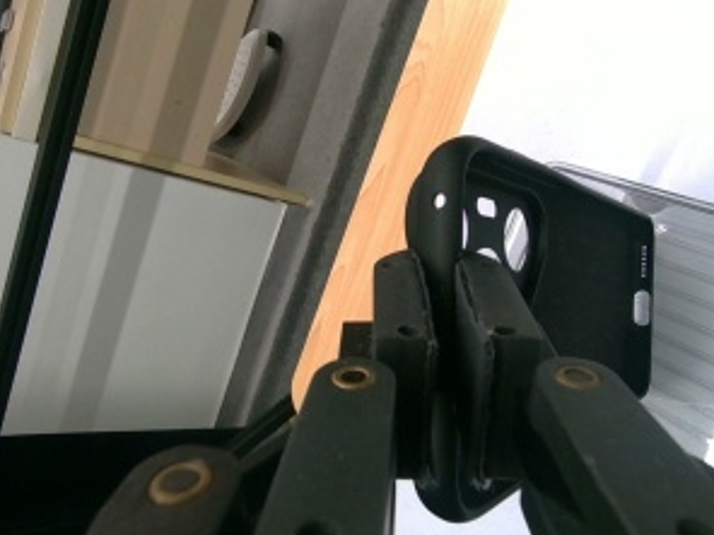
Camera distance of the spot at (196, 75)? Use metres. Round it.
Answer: Roughly 1.22 metres.
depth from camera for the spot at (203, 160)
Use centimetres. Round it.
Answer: Roughly 130 centimetres.
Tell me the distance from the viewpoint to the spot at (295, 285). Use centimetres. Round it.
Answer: Roughly 150 centimetres.
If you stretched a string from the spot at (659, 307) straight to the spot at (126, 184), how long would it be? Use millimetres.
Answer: Roughly 1179 millimetres.
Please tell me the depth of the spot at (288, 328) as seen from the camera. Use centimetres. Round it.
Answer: Roughly 151 centimetres.
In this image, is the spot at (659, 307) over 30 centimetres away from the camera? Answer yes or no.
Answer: No.
